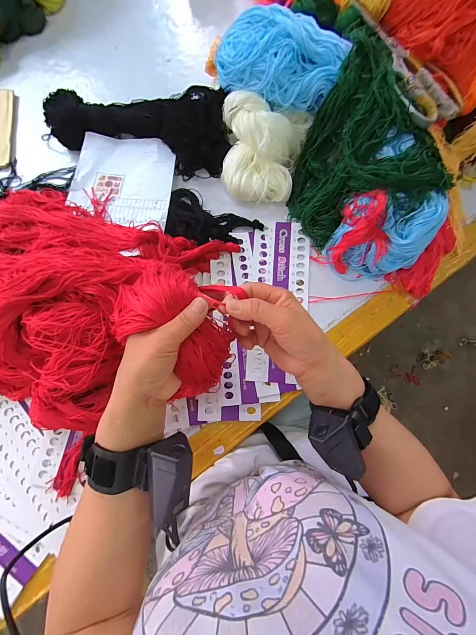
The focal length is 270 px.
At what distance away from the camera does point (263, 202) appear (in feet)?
1.401

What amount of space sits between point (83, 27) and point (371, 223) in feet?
2.067

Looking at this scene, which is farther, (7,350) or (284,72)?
(284,72)

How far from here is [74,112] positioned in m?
0.430

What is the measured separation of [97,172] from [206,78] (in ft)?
0.827

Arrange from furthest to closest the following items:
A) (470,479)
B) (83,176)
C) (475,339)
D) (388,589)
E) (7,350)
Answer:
(475,339) > (470,479) > (83,176) > (7,350) > (388,589)

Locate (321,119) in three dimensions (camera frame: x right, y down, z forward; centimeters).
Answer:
(11.6, -27.6, 38.2)

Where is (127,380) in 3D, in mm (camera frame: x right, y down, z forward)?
(-90, 51, 223)

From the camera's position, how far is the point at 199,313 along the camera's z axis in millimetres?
244

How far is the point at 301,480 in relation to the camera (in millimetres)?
231

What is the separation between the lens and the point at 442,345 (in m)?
1.118

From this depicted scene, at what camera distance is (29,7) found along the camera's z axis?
1.560ft

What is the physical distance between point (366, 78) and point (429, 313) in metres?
1.018

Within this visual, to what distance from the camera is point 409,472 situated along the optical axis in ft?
0.891

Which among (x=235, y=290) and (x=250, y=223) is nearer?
(x=235, y=290)

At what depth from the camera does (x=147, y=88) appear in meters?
0.470

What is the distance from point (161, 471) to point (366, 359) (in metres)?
1.034

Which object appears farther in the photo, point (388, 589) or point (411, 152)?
point (411, 152)

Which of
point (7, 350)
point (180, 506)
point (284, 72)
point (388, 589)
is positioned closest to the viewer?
point (388, 589)

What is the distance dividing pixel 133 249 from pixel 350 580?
0.394m

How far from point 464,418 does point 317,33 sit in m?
1.295

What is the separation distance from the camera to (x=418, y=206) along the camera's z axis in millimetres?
357

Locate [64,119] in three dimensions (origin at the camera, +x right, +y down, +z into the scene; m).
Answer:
(-0.274, -0.312, 0.434)
